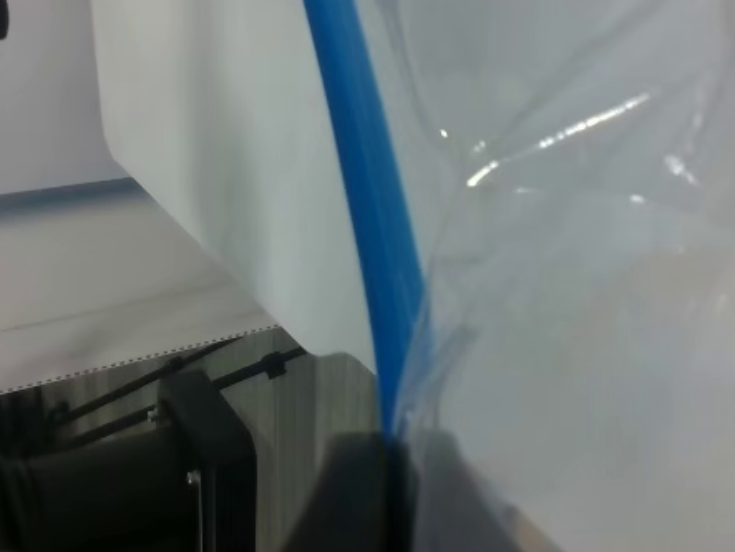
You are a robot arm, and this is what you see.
what is distance of the surface at (x=218, y=199) to the camera
64.2 cm
Say how far the surface at (x=55, y=14) is from the surface at (x=277, y=244).
37.7 cm
What's the z-distance of the surface at (x=714, y=125) from the camera?
29.3 cm
